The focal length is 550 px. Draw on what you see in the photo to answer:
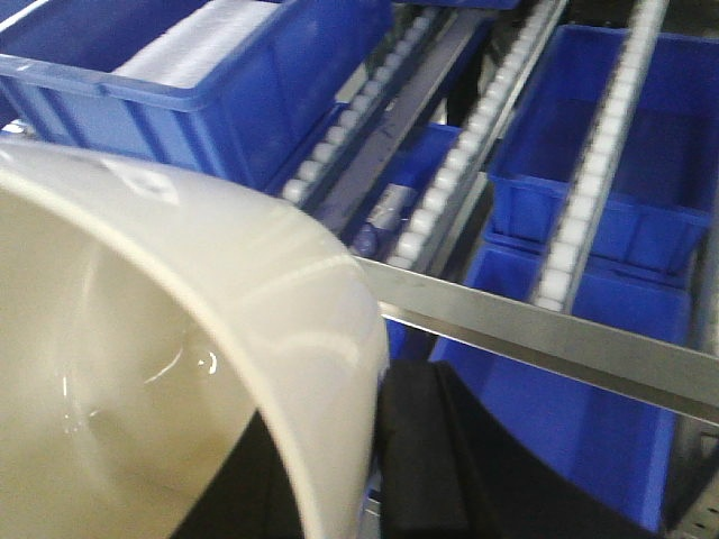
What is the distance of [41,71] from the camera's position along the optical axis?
63.1cm

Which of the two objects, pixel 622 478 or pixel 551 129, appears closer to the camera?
pixel 622 478

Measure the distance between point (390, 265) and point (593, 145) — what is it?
27.8 cm

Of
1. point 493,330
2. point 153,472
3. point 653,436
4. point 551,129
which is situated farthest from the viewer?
point 551,129

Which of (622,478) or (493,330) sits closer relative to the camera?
(493,330)

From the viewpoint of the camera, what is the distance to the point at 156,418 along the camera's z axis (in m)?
0.172

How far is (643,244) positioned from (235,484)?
42.41 inches

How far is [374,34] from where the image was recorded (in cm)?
82.8

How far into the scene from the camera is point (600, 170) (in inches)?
23.78

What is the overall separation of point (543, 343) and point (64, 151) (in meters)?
0.495

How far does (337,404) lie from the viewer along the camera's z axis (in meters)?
0.088

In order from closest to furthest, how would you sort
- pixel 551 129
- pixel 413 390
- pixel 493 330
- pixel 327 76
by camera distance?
1. pixel 413 390
2. pixel 493 330
3. pixel 327 76
4. pixel 551 129

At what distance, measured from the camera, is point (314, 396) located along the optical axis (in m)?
0.083

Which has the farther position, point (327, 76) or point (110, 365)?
point (327, 76)

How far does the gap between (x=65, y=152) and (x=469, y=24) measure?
2.716 feet

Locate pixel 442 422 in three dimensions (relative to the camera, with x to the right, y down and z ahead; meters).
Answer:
(0.013, 0.028, 0.091)

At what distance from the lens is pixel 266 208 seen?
11.8 cm

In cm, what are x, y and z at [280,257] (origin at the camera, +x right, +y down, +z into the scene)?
(-1.4, 0.1, 10.0)

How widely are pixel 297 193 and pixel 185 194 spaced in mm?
593

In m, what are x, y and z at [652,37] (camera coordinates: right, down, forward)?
(0.391, -0.287, 0.757)

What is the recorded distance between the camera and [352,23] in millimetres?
766

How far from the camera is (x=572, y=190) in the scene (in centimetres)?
61.9
